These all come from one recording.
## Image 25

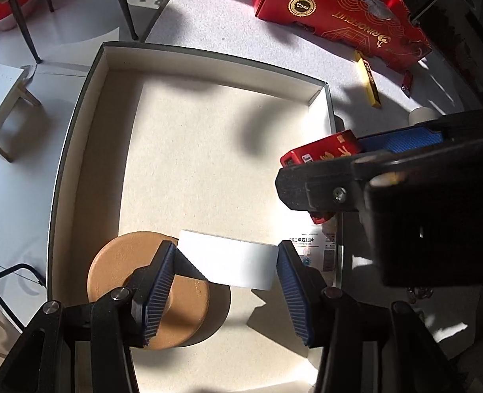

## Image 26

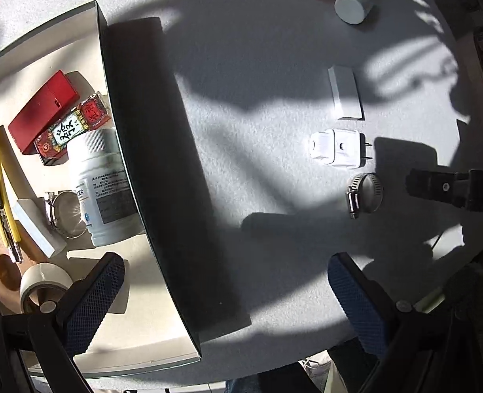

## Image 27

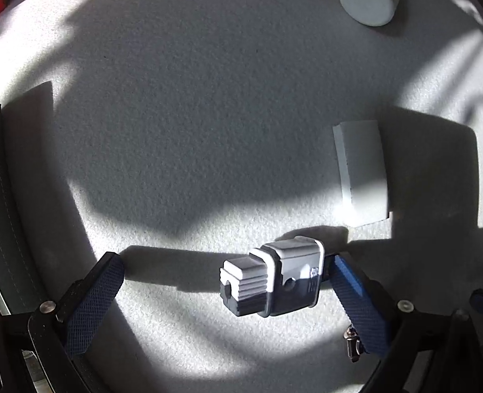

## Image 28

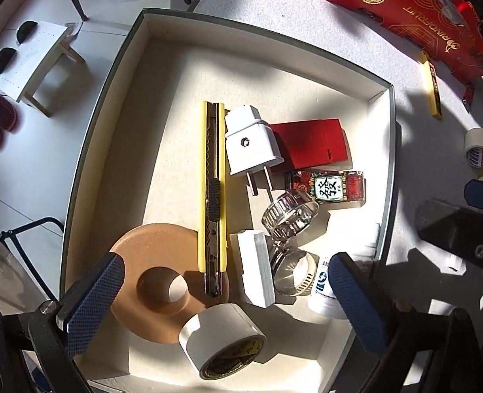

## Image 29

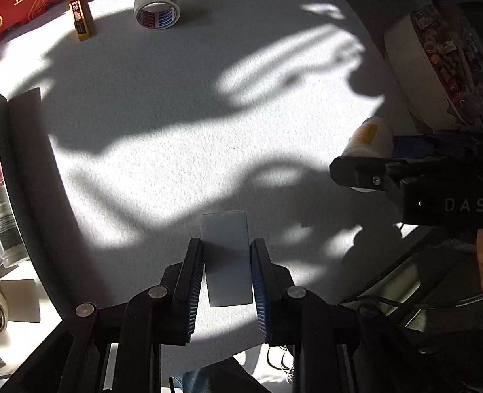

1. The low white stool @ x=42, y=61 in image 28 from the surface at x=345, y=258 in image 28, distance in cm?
82.4
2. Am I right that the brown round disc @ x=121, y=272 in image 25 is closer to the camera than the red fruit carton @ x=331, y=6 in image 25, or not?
yep
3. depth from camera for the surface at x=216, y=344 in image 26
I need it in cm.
18.6
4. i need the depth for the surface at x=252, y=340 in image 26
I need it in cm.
19.2
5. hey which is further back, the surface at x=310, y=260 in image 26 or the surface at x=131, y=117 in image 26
surface at x=310, y=260 in image 26
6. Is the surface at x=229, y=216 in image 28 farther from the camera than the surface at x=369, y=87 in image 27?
yep
